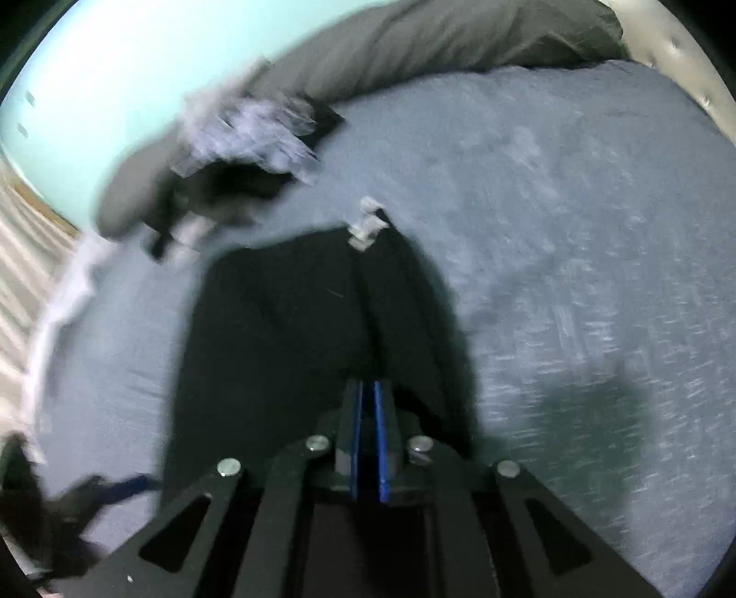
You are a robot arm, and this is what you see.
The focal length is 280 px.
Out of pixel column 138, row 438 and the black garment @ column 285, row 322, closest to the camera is the black garment @ column 285, row 322.
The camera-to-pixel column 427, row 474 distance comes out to 6.3 cm.
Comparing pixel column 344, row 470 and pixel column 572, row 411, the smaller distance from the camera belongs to pixel column 344, row 470.
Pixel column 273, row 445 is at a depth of 13.5 cm.
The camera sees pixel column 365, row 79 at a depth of 41.5 cm.
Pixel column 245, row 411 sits 15.3 cm from the camera.
